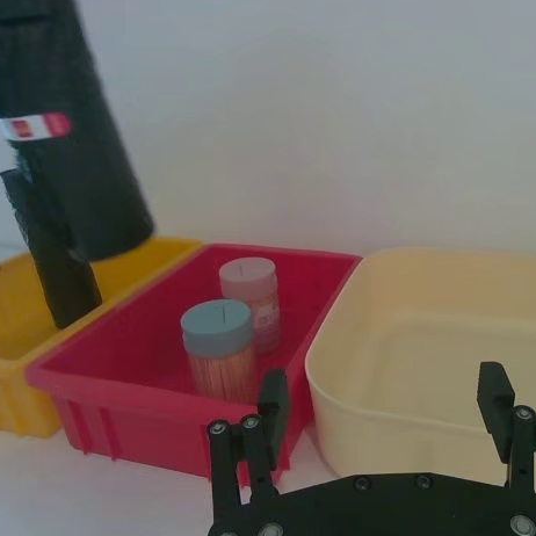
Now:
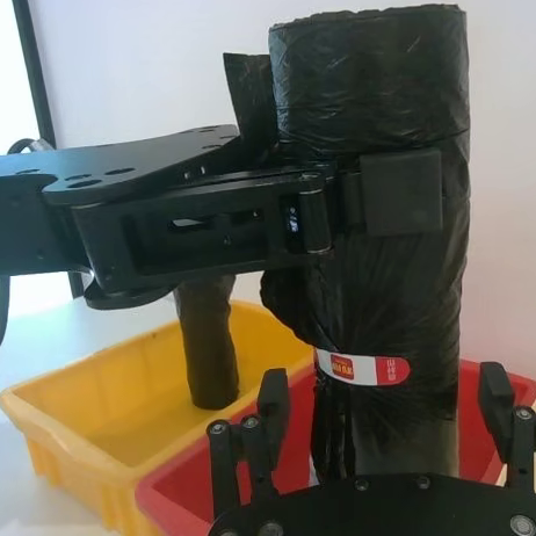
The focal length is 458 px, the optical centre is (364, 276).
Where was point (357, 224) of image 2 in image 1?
moved
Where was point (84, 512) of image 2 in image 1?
out of view
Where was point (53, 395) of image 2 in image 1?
out of view
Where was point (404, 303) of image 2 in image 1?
moved
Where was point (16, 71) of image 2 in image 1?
out of view
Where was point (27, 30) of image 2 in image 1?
out of view
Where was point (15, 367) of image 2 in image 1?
out of view
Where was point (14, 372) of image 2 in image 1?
out of view
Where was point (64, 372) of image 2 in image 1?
out of view
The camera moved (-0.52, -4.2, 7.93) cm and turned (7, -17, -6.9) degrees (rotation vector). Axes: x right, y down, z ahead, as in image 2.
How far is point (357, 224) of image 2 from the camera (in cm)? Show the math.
Same point in image 1: it moved, so can't triangulate
Depth by eye ≈ 11.1 cm
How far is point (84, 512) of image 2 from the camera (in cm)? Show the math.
Same point in image 1: out of view, so can't triangulate
Depth by eye ≈ 32.7 cm
